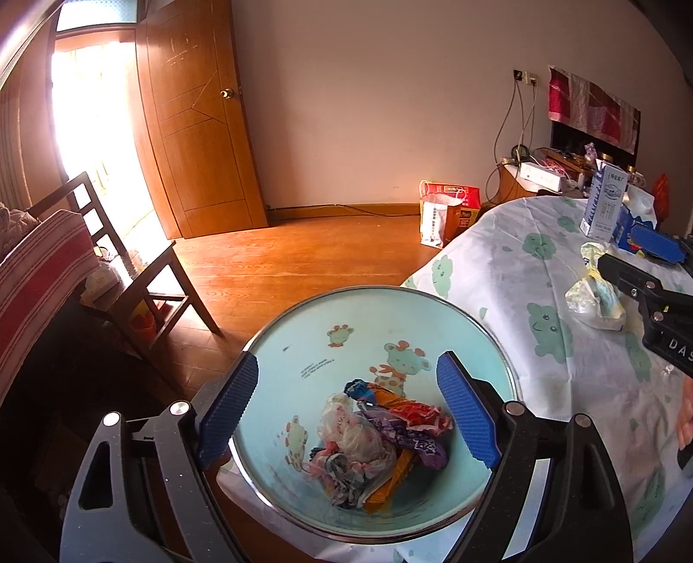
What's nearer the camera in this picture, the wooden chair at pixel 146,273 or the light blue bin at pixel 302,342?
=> The light blue bin
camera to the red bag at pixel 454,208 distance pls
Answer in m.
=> About 1.30 metres
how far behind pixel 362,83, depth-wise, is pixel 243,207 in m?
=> About 0.46 metres
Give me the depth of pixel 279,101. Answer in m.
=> About 1.34 metres
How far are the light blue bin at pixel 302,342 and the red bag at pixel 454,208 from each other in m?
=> About 1.28 metres
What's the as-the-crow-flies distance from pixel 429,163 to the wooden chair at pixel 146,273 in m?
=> About 1.61 metres
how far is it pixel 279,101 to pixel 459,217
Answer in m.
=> About 1.29 metres
